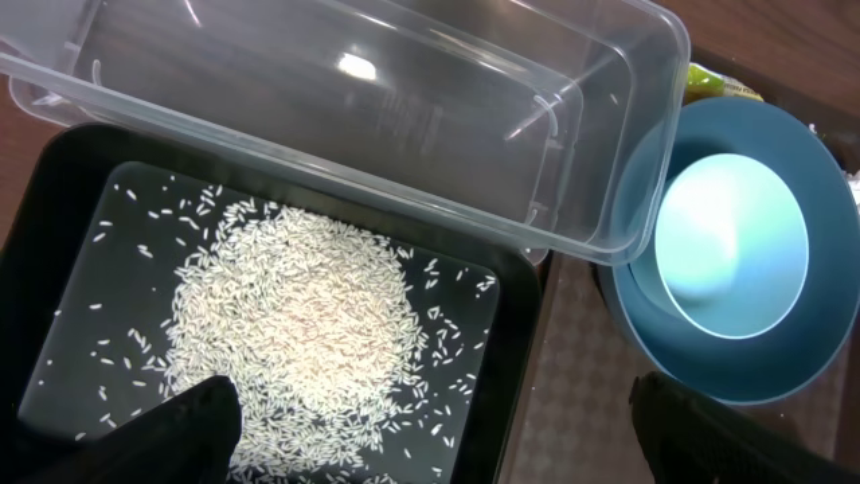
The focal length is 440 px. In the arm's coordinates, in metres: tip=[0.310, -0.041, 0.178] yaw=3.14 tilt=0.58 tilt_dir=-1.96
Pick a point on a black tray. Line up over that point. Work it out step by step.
Black tray: at (88, 152)
Spot straight below the gripper: (361, 318)
Gap right in the image ≈ -0.149 m
Gap up in the image ≈ 0.092 m
Image right, in the arm's axes = (cos(yaw), sin(yaw)) = (cos(3.14), sin(3.14)) = (-1.000, 0.002)
Image up, in the arm's axes = (-sin(yaw), cos(yaw)) = (-0.002, -1.000)
Move = gap right × image right + gap up × image up = -0.149 × (-1.000, 0.002) + 0.092 × (-0.002, -1.000) = (0.149, -0.092) m
Goal = tip + move = (0.310, -0.041) + (0.149, -0.092) = (0.459, -0.133) m
Distance to move = √(0.149² + (-0.092)²) = 0.175 m
Already lined up (within 0.02 m)? 0.175 ≥ 0.02, so no
